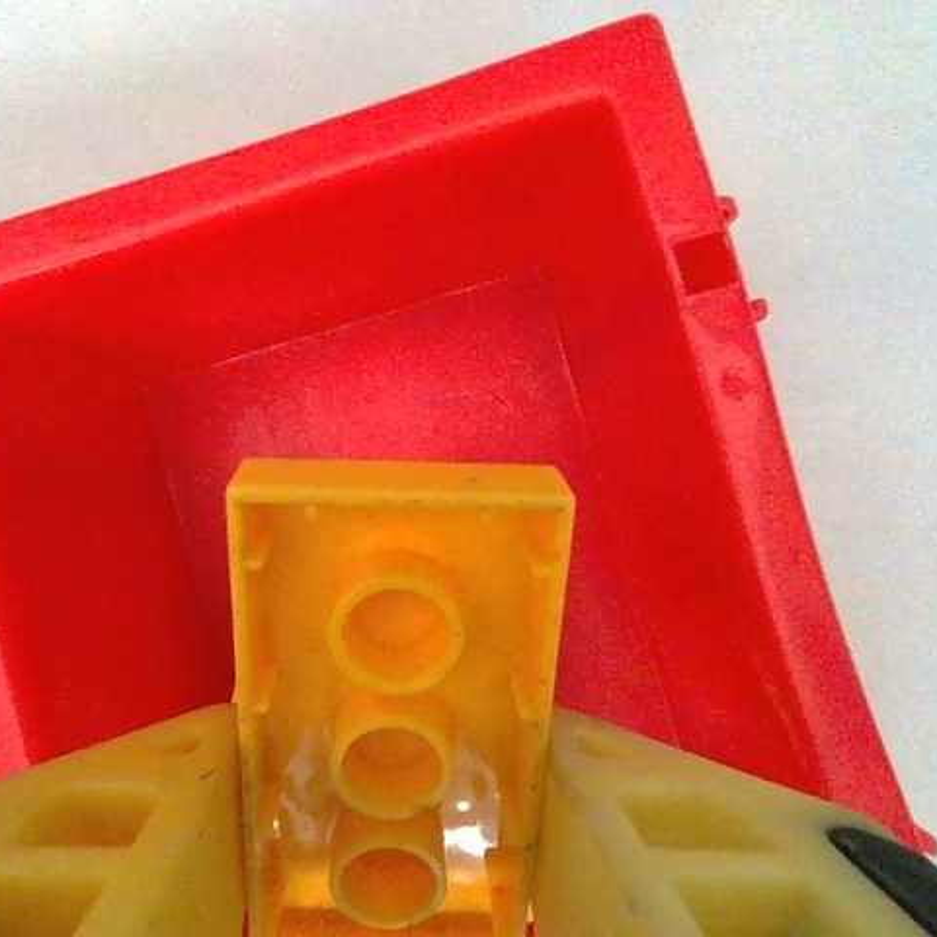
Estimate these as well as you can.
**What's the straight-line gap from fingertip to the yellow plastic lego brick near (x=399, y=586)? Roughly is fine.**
~0.03 m.

